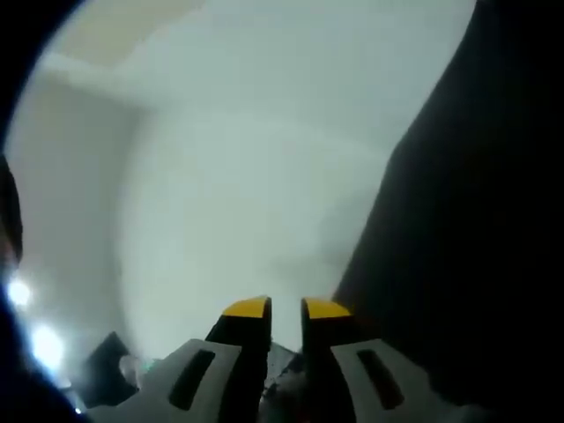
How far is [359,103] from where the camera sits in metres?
0.338

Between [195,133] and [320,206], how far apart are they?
0.659 meters

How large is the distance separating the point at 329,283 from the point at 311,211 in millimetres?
250

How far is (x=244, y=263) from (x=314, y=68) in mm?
649

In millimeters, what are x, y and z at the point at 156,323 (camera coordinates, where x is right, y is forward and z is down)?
(-866, 874, 759)

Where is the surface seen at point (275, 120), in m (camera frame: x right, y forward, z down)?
(-0.029, 0.591, -0.320)

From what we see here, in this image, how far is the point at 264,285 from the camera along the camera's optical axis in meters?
0.651

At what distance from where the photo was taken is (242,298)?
677mm

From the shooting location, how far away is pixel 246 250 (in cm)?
67.0

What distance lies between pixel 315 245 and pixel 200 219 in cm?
47.9

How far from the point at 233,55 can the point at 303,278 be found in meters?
0.683

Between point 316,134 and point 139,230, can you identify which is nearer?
point 316,134

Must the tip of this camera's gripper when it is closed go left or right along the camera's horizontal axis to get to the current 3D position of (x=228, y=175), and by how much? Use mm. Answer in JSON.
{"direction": "left", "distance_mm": 225}

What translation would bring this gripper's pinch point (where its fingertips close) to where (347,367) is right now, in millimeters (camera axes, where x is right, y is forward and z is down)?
(11, -82, -1)

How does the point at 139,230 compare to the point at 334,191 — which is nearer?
the point at 334,191

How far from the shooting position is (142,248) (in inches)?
34.62

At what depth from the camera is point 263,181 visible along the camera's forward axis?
2.131 feet

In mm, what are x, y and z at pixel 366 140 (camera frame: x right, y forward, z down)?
(251, 499, -219)

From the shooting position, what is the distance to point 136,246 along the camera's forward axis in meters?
0.904

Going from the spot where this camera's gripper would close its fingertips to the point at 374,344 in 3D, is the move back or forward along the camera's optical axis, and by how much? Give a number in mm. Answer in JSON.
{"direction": "back", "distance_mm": 72}

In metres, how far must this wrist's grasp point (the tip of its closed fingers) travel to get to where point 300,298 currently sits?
0.549

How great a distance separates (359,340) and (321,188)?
0.553m

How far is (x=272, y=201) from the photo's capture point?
0.640 metres

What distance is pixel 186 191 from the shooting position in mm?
758
